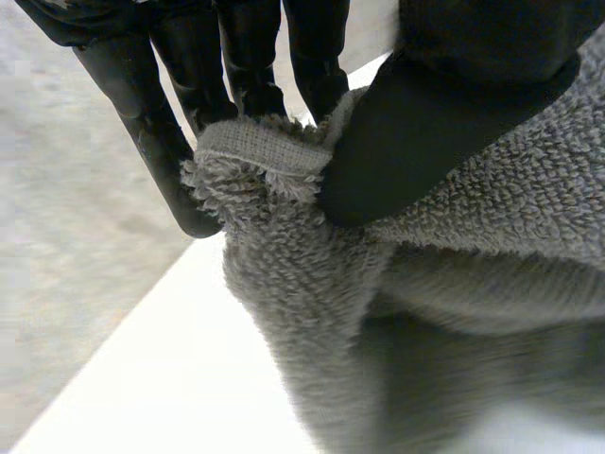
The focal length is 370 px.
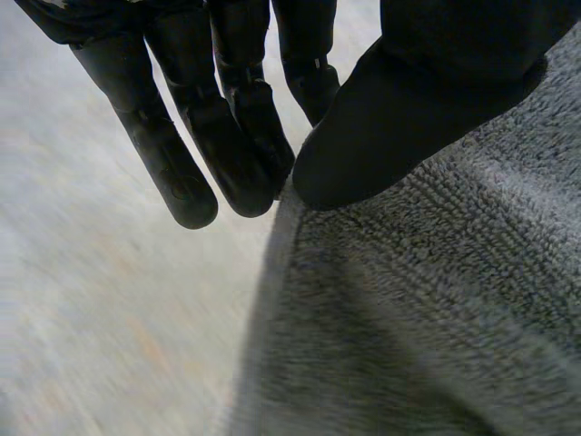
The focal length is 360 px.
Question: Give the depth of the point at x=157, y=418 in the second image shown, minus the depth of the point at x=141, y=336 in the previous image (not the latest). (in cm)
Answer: -8.2 cm

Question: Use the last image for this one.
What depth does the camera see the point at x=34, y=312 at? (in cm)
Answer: 54.7 cm

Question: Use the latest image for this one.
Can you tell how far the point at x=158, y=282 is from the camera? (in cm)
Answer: 55.7 cm

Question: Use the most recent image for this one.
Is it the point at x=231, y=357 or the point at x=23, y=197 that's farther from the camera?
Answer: the point at x=23, y=197

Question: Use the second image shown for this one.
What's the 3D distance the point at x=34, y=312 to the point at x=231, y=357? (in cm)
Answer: 31.8 cm

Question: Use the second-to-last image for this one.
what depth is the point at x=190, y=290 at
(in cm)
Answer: 58.4 cm

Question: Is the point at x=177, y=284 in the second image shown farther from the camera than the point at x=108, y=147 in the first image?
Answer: no

